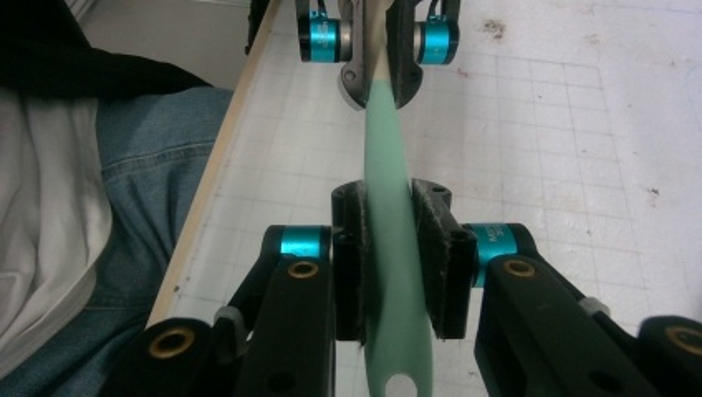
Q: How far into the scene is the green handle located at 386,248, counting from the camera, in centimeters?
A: It's about 8.5 centimeters away.
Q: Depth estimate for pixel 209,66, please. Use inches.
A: That's 46.7 inches.
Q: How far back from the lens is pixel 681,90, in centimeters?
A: It's about 24.4 centimeters away.
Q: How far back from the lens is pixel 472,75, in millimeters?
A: 252 millimeters or so.
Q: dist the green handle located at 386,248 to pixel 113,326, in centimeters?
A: About 27.2 centimeters.
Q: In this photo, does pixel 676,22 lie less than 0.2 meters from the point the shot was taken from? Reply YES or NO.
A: NO
